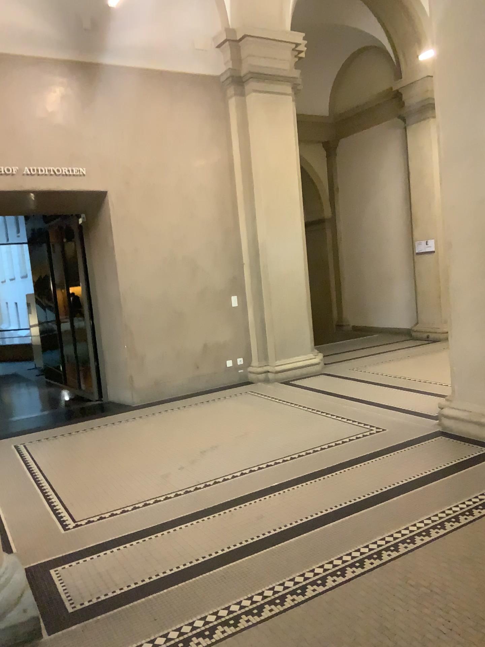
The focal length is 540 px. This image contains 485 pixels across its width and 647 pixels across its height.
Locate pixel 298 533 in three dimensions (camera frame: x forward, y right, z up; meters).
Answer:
(3.13, 0.33, -1.26)

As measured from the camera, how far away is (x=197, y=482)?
13.3ft

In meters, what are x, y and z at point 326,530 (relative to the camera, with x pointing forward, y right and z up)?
(3.13, 0.49, -1.24)

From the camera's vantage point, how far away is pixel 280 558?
288 centimetres

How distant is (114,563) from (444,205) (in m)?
3.77

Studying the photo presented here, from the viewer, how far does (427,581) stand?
2.57 metres

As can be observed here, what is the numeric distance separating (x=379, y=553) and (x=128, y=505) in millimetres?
1765

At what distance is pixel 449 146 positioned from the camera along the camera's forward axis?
4.48 metres

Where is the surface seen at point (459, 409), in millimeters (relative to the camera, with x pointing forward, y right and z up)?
(4582, 1857, -791)

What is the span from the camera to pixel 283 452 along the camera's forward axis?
4.54m

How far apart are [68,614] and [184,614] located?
0.55 metres

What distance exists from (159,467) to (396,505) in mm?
1973

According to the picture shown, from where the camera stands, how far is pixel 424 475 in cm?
375

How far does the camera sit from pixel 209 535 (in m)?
3.21

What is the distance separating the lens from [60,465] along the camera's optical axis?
15.3ft

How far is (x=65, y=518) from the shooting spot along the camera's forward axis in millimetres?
3598
